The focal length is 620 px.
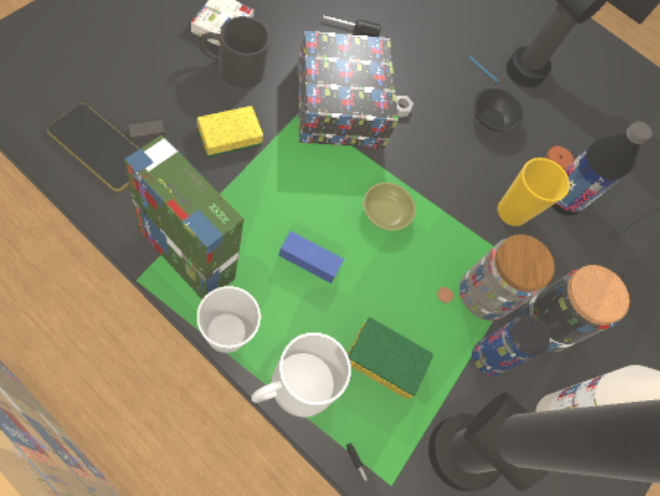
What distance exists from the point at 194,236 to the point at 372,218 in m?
0.36

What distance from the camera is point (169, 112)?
996mm

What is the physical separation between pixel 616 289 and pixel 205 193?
1.815 ft

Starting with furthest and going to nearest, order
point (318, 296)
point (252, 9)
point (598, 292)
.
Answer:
point (252, 9)
point (318, 296)
point (598, 292)

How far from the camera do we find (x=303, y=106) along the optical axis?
985 millimetres

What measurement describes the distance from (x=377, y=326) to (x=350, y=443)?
0.16 meters

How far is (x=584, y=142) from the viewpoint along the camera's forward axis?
1134 millimetres

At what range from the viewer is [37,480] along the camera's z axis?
58.3cm

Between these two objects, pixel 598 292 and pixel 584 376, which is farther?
pixel 584 376

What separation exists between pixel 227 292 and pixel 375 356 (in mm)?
224

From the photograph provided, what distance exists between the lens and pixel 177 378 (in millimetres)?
1478

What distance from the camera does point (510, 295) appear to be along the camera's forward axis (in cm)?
85.5

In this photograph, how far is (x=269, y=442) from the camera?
1.46 meters

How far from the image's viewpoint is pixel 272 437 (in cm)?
146.9

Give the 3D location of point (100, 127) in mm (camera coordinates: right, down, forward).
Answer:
(-362, -190, 953)

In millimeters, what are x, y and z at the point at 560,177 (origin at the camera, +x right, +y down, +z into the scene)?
(351, -108, 964)

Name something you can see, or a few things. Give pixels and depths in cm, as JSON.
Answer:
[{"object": "box", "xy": [216, 15], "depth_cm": 106.0}, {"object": "phone", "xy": [94, 144], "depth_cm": 93.9}, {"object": "bottle", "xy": [601, 167], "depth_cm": 93.7}]

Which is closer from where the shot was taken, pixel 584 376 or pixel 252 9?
pixel 584 376
